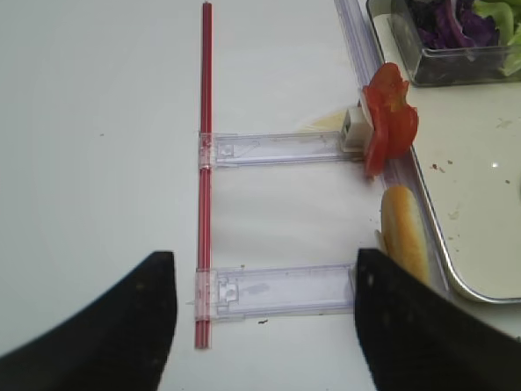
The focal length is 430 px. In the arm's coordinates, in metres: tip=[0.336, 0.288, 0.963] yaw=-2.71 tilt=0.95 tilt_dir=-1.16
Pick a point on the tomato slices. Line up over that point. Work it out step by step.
Tomato slices: at (388, 120)
Going straight down, the gripper lands at: (257, 388)
Offset right in the picture ≈ 0.112 m
Offset up in the picture ≈ 0.197 m
Picture right, in the arm's axes = (cos(yaw), sin(yaw)) = (cos(-2.71), sin(-2.71)) = (-0.908, -0.418)
Picture up, in the arm's axes = (-sin(yaw), cos(yaw)) = (0.418, -0.908)
Move = offset right × picture right + offset up × picture up = 0.112 × (-0.908, -0.418) + 0.197 × (0.418, -0.908) = (-0.019, -0.226) m
Target = tip + move = (0.336, 0.288) + (-0.019, -0.226) = (0.317, 0.062) m
Distance to move = √((-0.019)² + (-0.226)²) = 0.227 m
Lined up before the move (within 0.02 m)? 0.227 ≥ 0.02, so no
